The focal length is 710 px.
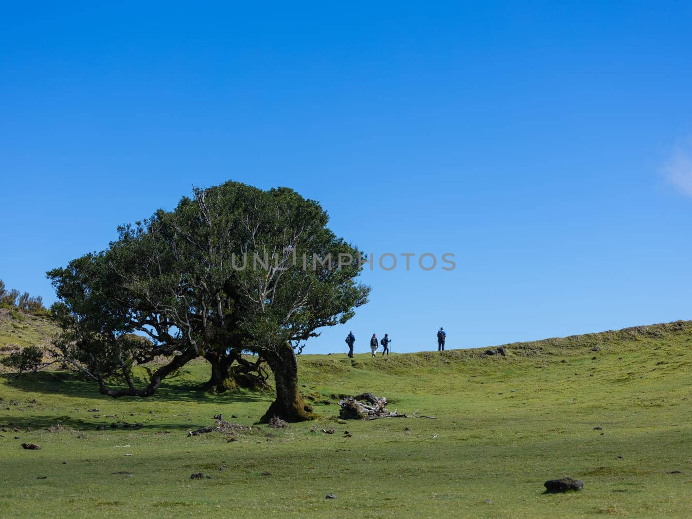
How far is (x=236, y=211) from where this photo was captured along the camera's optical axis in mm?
39153

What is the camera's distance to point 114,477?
60.4ft

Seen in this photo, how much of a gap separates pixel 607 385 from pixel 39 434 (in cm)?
3491

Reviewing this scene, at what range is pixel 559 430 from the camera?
28050 millimetres

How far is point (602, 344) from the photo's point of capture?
66329mm

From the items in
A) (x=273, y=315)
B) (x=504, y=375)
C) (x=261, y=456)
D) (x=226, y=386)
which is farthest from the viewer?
(x=504, y=375)

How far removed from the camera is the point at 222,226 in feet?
125

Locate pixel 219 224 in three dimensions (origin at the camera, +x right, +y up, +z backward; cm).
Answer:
(-683, 186, -3824)

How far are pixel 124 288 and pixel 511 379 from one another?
31277 millimetres

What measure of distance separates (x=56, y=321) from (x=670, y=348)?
4766cm

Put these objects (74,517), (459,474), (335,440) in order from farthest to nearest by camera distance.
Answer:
(335,440) > (459,474) > (74,517)

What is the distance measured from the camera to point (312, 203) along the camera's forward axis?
4233 cm

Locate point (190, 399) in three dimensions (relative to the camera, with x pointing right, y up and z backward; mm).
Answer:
(-9662, -8690, -44225)

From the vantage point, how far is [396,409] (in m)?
39.4

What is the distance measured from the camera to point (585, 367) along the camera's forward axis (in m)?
57.6

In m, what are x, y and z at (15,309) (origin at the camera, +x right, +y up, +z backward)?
(-34.16, -5.13, -73.36)

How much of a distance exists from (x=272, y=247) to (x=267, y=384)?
53.0ft

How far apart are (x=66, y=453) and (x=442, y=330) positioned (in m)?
47.7

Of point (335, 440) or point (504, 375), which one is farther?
point (504, 375)

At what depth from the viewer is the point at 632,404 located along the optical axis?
3693cm

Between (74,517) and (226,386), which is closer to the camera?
(74,517)

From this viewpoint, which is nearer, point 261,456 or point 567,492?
point 567,492

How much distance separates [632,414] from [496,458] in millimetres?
15379
